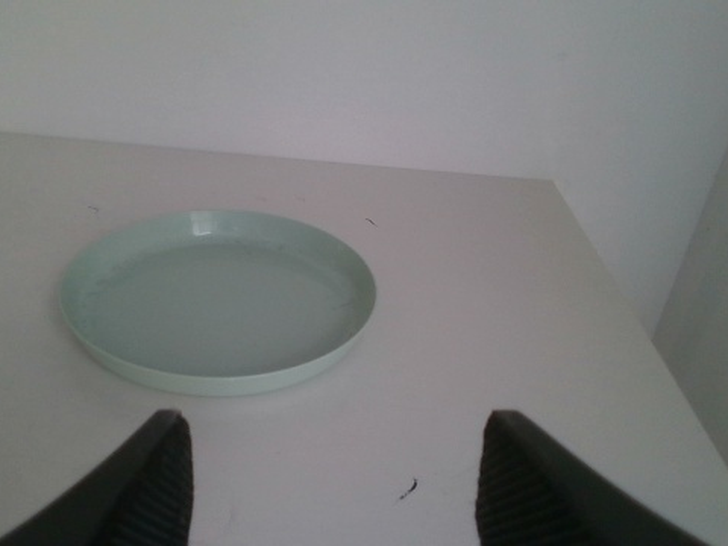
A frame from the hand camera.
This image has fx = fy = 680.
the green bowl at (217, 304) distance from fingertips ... 11.9 inches.
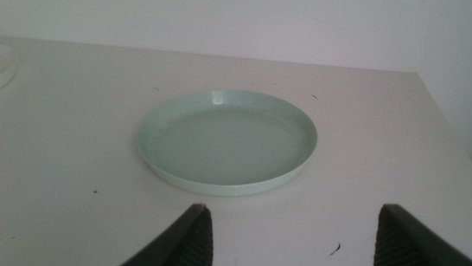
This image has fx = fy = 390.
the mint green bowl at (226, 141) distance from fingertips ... 12.0 inches.
